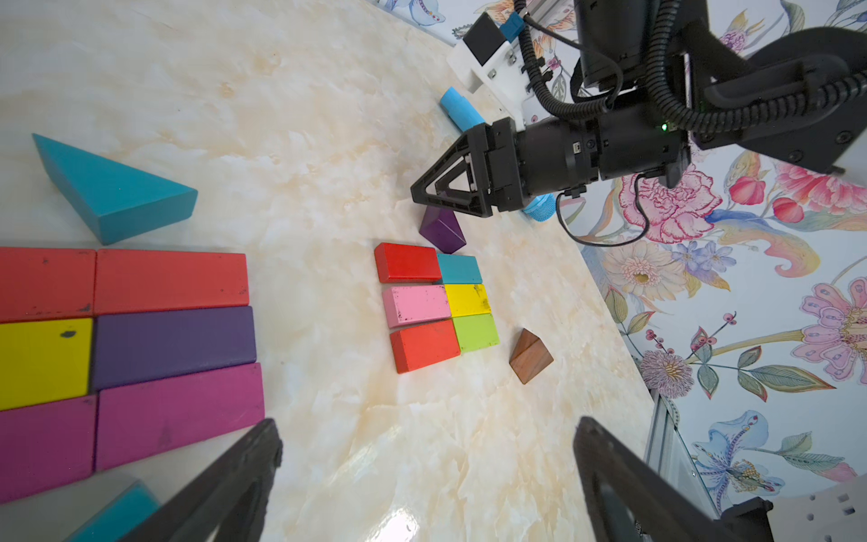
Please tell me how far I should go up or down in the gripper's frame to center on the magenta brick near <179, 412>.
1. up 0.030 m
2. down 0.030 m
2
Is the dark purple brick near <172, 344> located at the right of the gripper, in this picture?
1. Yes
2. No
2
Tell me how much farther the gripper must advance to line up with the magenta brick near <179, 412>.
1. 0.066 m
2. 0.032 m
2
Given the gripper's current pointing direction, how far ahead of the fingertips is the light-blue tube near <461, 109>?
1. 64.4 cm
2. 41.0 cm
2
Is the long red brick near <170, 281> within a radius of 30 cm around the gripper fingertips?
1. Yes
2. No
1
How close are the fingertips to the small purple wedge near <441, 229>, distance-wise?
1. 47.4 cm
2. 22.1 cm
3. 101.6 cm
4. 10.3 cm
2
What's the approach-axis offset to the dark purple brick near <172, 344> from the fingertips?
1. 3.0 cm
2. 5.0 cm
2
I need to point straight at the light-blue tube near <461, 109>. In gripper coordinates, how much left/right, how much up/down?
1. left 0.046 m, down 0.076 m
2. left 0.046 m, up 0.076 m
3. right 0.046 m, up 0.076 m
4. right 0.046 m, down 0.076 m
3
